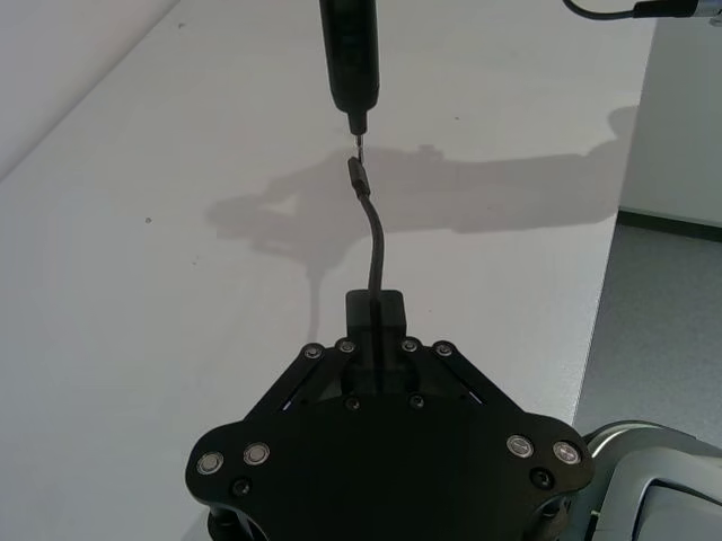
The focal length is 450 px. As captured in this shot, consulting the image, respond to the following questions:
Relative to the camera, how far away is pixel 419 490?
0.311ft

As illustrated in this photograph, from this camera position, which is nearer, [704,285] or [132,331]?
[132,331]

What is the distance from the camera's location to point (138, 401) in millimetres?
314

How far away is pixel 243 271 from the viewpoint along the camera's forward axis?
357 mm

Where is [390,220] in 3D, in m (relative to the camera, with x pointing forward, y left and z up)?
(0.367, -0.026, 0.043)

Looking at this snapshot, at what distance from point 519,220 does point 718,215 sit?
1063mm

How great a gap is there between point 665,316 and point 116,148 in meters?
1.180

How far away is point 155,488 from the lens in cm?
28.2

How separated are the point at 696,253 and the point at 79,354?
1.368 m

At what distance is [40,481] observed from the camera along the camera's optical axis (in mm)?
291

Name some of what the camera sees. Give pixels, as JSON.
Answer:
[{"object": "data cable", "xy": [375, 241]}, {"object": "screwdriver", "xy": [349, 51]}]

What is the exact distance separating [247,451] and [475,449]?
0.054 metres

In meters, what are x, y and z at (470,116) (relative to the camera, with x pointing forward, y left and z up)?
(0.423, -0.106, 0.149)

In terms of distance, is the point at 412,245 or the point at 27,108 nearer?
the point at 412,245

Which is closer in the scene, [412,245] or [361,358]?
[361,358]

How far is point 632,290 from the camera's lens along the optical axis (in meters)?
1.104

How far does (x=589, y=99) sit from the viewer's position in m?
0.418

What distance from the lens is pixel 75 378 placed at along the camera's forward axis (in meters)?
0.328
